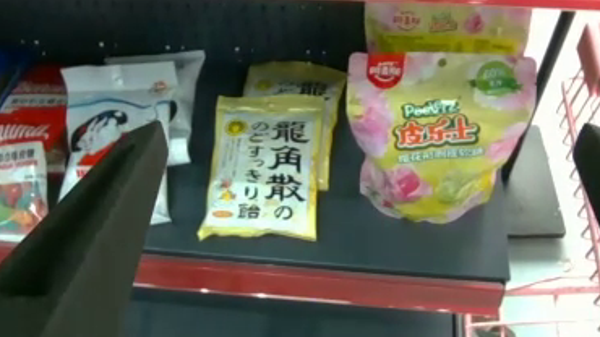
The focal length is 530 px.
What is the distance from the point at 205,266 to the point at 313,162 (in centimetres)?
17.1

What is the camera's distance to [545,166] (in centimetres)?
115.9

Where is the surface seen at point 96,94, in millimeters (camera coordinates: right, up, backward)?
(-250, 91, -664)

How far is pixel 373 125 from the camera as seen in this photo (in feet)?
1.674

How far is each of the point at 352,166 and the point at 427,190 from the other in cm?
12.1

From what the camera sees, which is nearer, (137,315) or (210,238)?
(210,238)

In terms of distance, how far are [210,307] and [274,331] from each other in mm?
129

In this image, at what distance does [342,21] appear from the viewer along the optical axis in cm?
66.4

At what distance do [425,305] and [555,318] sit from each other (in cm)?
50.4

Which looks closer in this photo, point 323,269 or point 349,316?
point 323,269

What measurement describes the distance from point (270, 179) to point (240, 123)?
8.0cm

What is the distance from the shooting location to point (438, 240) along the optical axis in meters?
0.602

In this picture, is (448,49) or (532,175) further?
(532,175)

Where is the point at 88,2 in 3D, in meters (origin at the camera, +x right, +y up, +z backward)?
(-0.276, 0.217, -0.702)

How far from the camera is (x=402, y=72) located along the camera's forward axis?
1.603ft

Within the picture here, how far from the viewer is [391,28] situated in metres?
0.550

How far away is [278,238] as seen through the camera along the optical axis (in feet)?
1.977

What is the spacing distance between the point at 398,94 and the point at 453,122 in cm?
6.0

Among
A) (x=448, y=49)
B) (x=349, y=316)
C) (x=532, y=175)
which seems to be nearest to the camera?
(x=448, y=49)

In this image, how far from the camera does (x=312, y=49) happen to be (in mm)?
701

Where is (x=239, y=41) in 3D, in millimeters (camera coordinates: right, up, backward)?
(-81, 169, -710)

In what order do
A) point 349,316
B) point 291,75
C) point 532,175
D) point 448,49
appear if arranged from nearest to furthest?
1. point 448,49
2. point 291,75
3. point 349,316
4. point 532,175

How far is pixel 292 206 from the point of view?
1.985 feet
